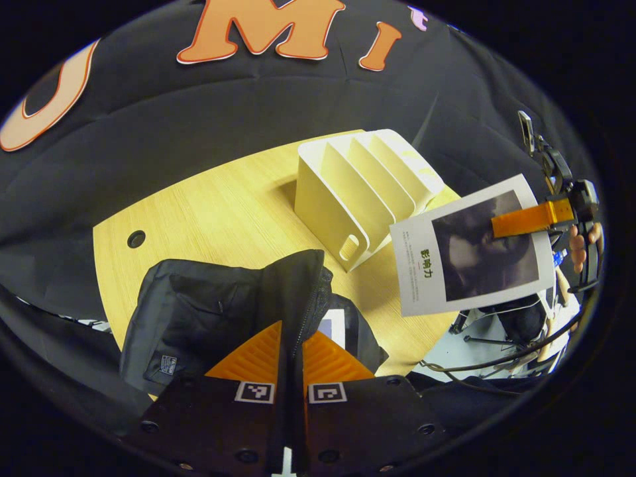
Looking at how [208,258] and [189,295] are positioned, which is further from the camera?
[208,258]

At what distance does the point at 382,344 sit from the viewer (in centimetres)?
37.5

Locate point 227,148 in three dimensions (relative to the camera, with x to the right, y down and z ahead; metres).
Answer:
(-0.246, -0.294, 0.512)

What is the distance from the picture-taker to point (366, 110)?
26.05 inches

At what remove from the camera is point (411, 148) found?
1.610ft

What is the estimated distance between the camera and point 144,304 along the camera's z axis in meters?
0.240

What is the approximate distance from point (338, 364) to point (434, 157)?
1.408m

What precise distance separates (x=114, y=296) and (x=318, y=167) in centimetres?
58.9

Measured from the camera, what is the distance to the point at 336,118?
2.092 feet

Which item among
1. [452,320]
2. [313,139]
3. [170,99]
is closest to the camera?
[170,99]

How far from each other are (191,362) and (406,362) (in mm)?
419

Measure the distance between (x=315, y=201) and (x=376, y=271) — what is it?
22.6 centimetres

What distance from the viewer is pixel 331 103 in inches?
21.76

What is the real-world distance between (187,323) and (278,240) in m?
0.277

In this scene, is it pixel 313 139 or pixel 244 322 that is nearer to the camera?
pixel 244 322

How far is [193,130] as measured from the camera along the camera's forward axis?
37.5 centimetres

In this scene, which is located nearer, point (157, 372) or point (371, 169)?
point (157, 372)

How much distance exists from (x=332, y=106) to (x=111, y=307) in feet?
2.937

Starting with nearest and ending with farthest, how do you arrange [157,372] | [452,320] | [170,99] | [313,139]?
[157,372], [170,99], [452,320], [313,139]

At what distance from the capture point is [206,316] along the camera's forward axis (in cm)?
28.5

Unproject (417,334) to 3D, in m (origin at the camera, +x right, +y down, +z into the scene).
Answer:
(0.236, 0.241, 0.397)

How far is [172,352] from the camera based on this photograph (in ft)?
0.725

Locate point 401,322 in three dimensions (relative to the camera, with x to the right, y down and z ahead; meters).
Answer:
(0.190, 0.206, 0.408)
